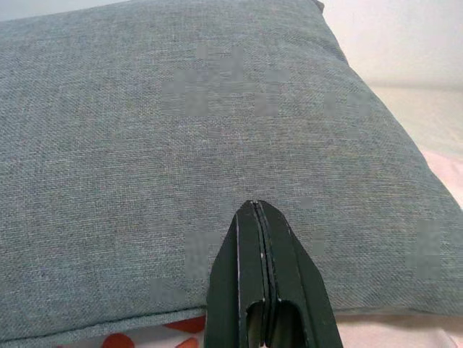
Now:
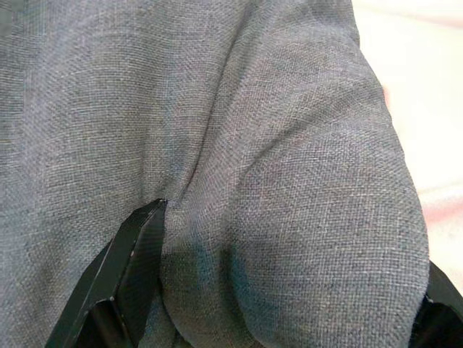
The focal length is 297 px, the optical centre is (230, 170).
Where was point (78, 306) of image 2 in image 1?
on the gripper
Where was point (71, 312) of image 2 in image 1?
on the gripper
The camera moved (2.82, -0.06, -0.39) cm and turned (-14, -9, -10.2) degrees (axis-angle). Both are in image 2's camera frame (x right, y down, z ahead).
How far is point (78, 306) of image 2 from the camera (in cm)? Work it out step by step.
Same point in image 1: it moves with the camera, so can't triangulate
Depth by eye: about 6.5 cm
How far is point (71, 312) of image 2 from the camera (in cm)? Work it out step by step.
Same point in image 1: it moves with the camera, so can't triangulate
Depth by eye: about 6.4 cm
